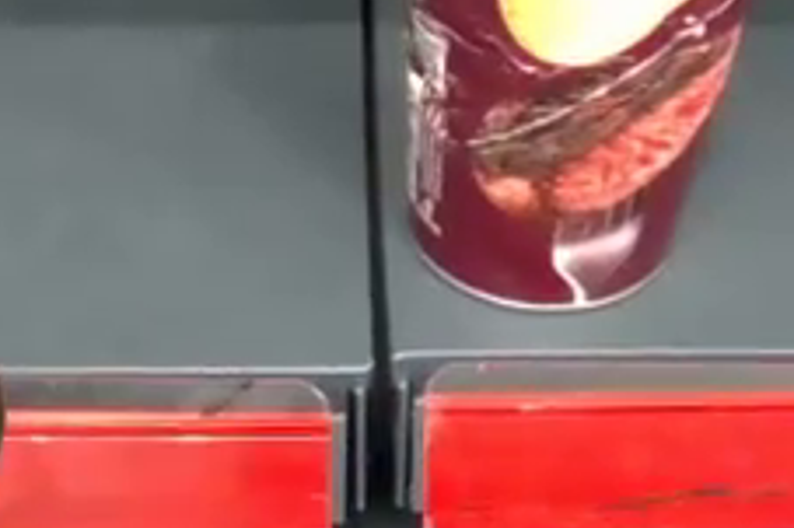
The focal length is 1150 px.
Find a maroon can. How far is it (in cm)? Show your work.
Pixel: (596, 33)
Edges: (410, 55), (736, 55)
Span in the image = 736 - 410 = 326 px
Physical span ≈ 6.5 cm
Depth = focal length × physical span / span in the image = 1150 × 6.5 / 326 = 22.9 cm
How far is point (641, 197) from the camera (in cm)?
24.4
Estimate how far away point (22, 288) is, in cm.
27.6
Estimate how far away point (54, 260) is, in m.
0.28
